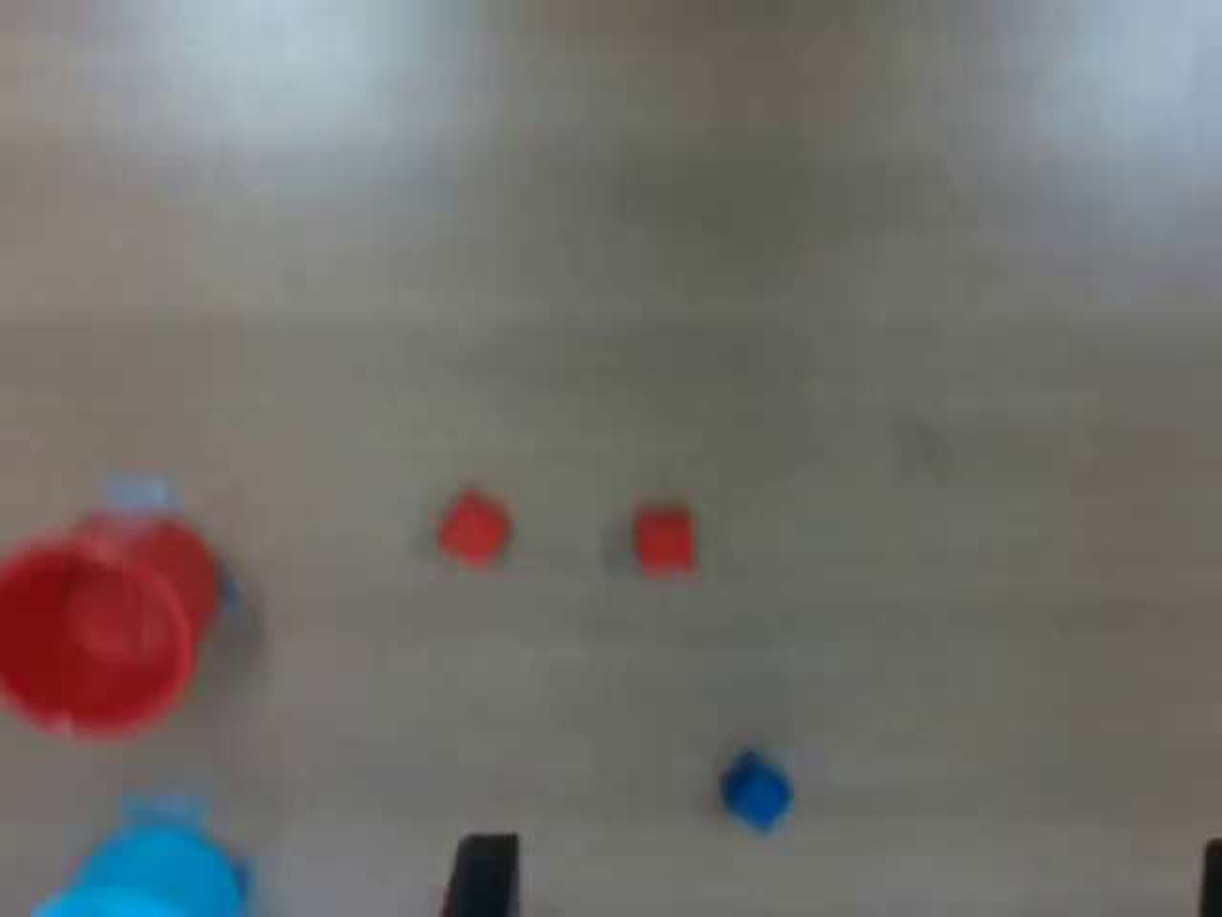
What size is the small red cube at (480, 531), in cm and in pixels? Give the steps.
True size ≈ 3.2 cm
Edge pixels: (446, 514), (505, 544)
Size in pixels = √((505 - 446)² + (544 - 514)²) = 66 px
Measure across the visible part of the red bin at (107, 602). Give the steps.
True size ≈ 10.1 cm
Edge pixels: (108, 514), (108, 736)
Size in pixels = 736 - 514 = 222 px
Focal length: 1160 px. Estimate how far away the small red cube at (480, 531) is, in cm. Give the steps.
Depth = focal length · true size / size in pixels = 1160 · 3.2 / 66 = 56.2 cm
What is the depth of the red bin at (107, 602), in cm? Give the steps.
Depth = focal length · true size / size in pixels = 1160 · 10.1 / 222 = 52.8 cm
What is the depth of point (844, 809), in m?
0.633
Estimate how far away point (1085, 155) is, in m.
0.543
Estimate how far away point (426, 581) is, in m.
0.583
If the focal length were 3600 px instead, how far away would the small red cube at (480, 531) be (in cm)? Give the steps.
Depth = focal length · true size / size in pixels = 3600 · 3.2 / 66 = 174.5 cm
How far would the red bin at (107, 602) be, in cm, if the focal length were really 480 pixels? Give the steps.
Depth = focal length · true size / size in pixels = 480 · 10.1 / 222 = 21.8 cm
